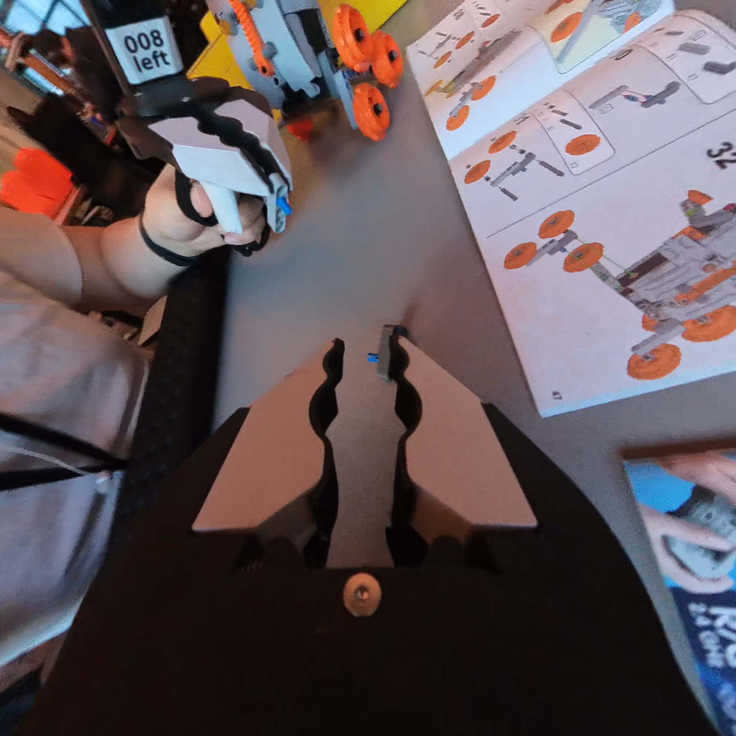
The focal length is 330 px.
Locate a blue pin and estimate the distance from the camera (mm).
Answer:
[373, 358], 190 mm

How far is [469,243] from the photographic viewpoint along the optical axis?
0.618 feet

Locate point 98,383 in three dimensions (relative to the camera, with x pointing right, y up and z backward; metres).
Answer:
(-0.281, -0.015, -0.340)

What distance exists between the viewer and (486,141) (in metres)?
0.204

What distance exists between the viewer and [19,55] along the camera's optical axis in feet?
9.332

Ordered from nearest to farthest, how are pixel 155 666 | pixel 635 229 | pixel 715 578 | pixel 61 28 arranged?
pixel 155 666, pixel 715 578, pixel 635 229, pixel 61 28

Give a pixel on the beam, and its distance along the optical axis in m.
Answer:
[278, 218], 0.190 m

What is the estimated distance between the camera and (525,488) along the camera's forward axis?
0.231 ft

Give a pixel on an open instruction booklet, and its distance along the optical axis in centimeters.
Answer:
(609,190), 15.1 centimeters

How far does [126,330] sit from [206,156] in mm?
2038

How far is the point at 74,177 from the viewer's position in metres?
1.826

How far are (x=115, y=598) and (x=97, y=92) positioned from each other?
10.991 ft

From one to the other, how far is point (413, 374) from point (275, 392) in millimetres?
44

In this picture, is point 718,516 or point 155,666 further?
point 718,516

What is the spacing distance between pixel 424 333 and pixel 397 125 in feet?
0.678

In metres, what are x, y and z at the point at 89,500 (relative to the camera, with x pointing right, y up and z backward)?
(-0.254, -0.120, -0.298)

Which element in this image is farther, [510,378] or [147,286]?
[147,286]

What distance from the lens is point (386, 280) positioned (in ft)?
0.712

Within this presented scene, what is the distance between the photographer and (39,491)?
275mm

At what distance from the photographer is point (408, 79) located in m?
0.292
